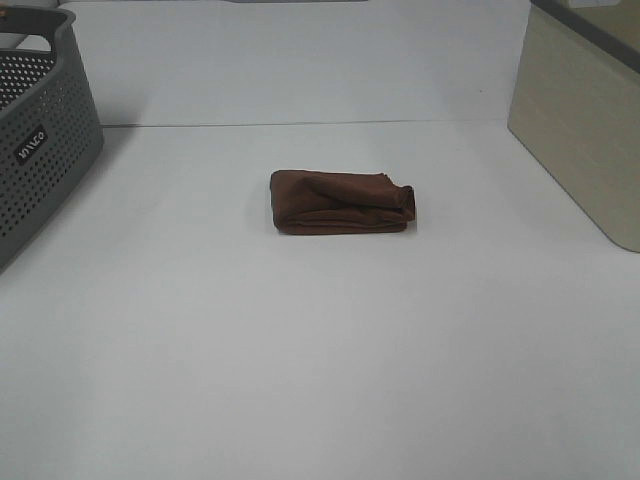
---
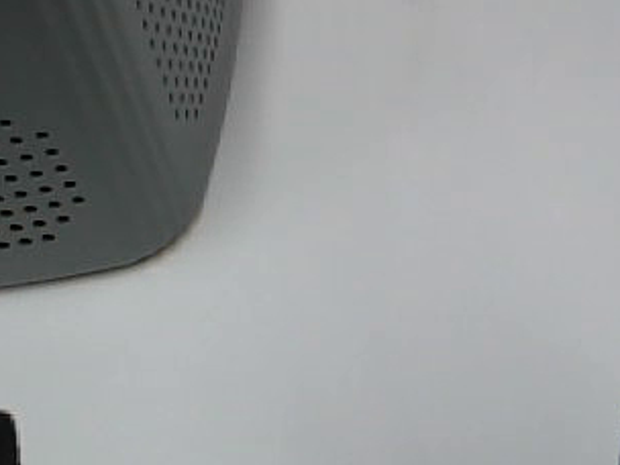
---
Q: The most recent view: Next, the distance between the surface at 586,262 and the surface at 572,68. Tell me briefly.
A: Close to 0.122 meters.
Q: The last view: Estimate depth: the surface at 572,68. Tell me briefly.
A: The surface at 572,68 sits about 0.507 meters away.
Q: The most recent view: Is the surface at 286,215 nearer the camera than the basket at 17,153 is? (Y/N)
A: N
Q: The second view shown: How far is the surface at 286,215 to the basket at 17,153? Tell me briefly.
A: Around 0.139 meters.
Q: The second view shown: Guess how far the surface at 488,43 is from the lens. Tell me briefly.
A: It's roughly 0.528 meters from the lens.
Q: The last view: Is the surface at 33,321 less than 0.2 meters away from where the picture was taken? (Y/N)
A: N
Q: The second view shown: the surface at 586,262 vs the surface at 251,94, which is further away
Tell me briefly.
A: The surface at 251,94, it's more distant.
